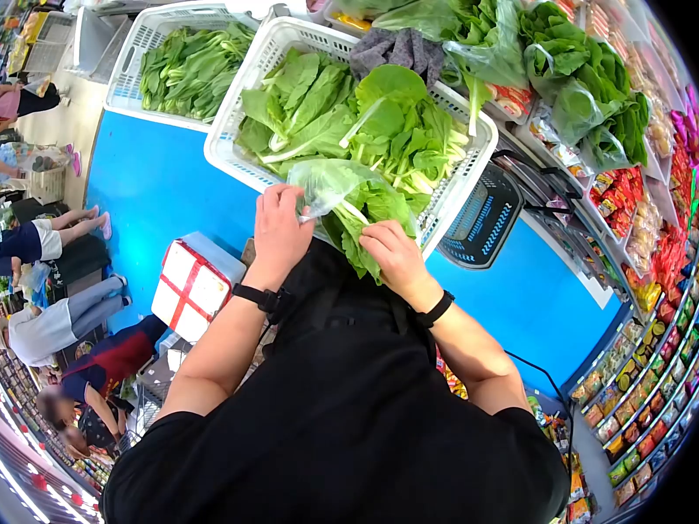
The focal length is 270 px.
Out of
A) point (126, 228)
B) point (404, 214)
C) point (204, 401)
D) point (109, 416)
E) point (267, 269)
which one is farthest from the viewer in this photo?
point (126, 228)

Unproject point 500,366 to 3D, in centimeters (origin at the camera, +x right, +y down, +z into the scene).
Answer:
(26.6, 18.0, 38.7)

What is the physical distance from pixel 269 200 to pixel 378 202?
197 millimetres

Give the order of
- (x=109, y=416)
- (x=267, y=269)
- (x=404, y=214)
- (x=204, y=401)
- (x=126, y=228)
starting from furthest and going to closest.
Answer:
(x=126, y=228), (x=109, y=416), (x=404, y=214), (x=267, y=269), (x=204, y=401)

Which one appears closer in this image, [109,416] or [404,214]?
[404,214]

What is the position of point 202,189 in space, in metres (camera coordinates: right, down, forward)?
(-0.984, -0.490, 1.568)

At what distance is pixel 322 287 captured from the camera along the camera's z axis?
580mm

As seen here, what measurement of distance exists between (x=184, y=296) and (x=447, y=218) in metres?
1.368

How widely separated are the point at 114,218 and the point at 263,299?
2.271 metres

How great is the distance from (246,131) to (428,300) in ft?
1.996

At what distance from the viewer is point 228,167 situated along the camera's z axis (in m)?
0.569

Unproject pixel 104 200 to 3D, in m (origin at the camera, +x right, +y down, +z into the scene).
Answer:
(-2.168, -0.535, 1.594)

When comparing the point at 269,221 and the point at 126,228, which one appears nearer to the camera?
the point at 269,221

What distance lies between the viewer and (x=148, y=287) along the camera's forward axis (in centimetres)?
192.6

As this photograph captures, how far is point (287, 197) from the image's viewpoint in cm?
43.3

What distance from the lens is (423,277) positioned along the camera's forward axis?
1.510ft

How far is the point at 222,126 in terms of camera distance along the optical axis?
547mm

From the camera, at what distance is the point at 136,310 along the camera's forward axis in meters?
1.945

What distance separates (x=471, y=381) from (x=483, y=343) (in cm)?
7.5

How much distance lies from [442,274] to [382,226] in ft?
2.765

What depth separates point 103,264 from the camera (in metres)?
1.772

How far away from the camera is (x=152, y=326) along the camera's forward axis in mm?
1630

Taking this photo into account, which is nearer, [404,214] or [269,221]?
[269,221]
